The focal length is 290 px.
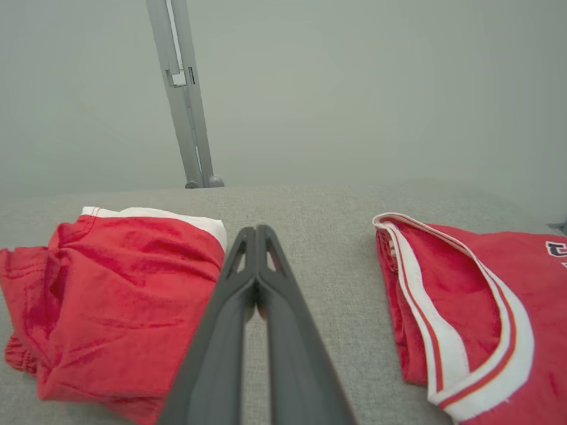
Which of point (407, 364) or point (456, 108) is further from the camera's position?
point (456, 108)

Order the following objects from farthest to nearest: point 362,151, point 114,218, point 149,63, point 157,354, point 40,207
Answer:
point 362,151, point 149,63, point 40,207, point 114,218, point 157,354

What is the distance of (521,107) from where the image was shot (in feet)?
2.15

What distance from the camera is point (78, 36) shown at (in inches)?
21.56

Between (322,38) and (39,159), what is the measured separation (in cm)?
76.0

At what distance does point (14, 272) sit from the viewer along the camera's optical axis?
16.0cm

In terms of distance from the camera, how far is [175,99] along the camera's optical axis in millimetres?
633

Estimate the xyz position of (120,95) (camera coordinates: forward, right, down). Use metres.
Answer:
(0.619, -0.366, -0.266)

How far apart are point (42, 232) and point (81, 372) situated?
265mm

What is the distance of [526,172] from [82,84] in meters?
1.04

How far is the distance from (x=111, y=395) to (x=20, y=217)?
36.0cm

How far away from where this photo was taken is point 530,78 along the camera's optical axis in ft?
2.05

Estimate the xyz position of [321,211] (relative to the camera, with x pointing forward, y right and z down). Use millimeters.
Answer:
(354, 45, -1)

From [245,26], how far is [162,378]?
0.62 m

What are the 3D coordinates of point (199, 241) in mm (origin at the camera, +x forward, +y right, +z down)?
(234, -68, 24)

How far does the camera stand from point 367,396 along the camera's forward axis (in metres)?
0.18

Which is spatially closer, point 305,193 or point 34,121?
point 305,193

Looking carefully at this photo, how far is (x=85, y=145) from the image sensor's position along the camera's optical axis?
2.232 feet

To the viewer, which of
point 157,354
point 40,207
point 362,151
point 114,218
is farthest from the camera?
point 362,151

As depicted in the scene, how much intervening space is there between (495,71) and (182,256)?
713mm

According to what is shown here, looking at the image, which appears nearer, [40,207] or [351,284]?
[351,284]

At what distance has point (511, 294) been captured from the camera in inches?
8.57

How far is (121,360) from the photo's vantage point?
0.16 metres
